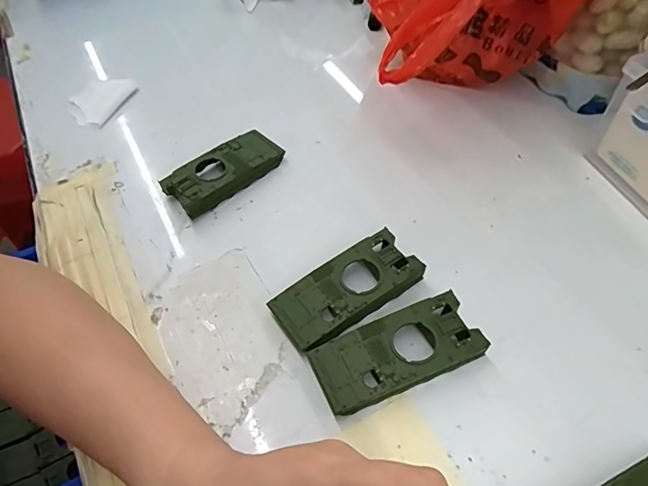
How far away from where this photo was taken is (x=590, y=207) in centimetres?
39.3

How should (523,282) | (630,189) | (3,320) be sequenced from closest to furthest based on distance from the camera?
(3,320) → (523,282) → (630,189)

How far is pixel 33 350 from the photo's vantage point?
0.804 ft

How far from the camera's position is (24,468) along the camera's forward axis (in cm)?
51.0

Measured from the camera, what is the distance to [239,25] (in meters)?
0.578

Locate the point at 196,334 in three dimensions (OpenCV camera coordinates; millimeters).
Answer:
(-91, 66, 325)

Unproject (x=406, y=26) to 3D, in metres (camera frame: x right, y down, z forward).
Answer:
(0.060, -0.160, 0.372)

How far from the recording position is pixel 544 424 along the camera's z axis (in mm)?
287

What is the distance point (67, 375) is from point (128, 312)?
10.0cm

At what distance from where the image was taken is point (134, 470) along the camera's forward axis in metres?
0.197

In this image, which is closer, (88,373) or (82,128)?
(88,373)

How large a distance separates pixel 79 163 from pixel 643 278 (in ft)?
1.573

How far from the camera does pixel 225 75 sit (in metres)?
0.589

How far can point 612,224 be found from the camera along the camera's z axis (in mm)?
383

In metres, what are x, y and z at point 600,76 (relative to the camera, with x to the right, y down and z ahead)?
(0.231, -0.139, 0.434)

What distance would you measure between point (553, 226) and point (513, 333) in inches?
4.18

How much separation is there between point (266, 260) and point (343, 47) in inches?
16.31

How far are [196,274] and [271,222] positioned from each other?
7.6cm

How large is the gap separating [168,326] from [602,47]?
1.350ft

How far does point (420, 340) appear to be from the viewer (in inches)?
12.61

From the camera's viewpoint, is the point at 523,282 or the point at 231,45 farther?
the point at 231,45

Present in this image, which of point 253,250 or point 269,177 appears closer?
point 253,250

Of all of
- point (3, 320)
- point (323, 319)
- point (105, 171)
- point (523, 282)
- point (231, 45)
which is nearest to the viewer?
point (3, 320)
